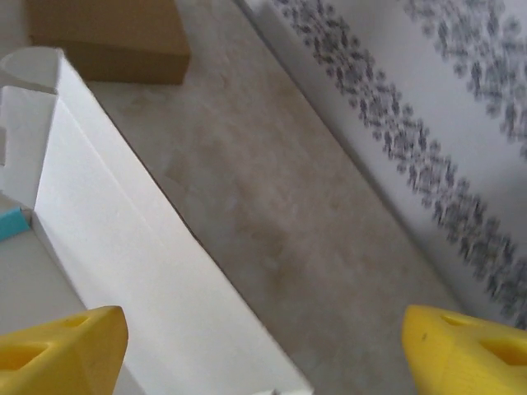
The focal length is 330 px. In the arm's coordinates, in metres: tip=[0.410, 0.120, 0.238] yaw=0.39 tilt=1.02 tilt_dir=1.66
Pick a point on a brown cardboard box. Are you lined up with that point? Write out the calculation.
Brown cardboard box: pixel (114, 40)
Where the gripper would land if lowered vertically: (169, 352)
Error right in the picture: about -0.089 m
Error up in the picture: about 0.288 m
Picture right, in the arm's axes = (cos(yaw), sin(yaw)) = (cos(0.39), sin(0.39)) = (0.925, 0.380)
Picture up, in the arm's axes = (-sin(yaw), cos(yaw)) = (-0.380, 0.925)
Move = error right * picture right + error up * picture up = -0.089 * (0.925, 0.380) + 0.288 * (-0.380, 0.925) = (-0.192, 0.233) m
Target = tip + move = (0.410, 0.120) + (-0.192, 0.233) = (0.218, 0.353) m
Length of the move = sqrt((-0.192)^2 + 0.233^2) = 0.302 m
Lined up (within 0.02 m)? 0.302 >= 0.02, so no
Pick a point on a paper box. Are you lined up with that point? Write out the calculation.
Paper box: pixel (109, 242)
Where the gripper would land if lowered vertically: (169, 352)
Error right in the picture: about -0.047 m
Error up in the picture: about 0.058 m
Picture right, in the arm's axes = (cos(yaw), sin(yaw)) = (cos(0.39), sin(0.39)) = (0.925, 0.380)
Picture up, in the arm's axes = (-sin(yaw), cos(yaw)) = (-0.380, 0.925)
Move = error right * picture right + error up * picture up = -0.047 * (0.925, 0.380) + 0.058 * (-0.380, 0.925) = (-0.066, 0.036) m
Target = tip + move = (0.410, 0.120) + (-0.066, 0.036) = (0.344, 0.156) m
Length of the move = sqrt((-0.066)^2 + 0.036^2) = 0.075 m
Lined up (within 0.02 m)? 0.075 >= 0.02, so no
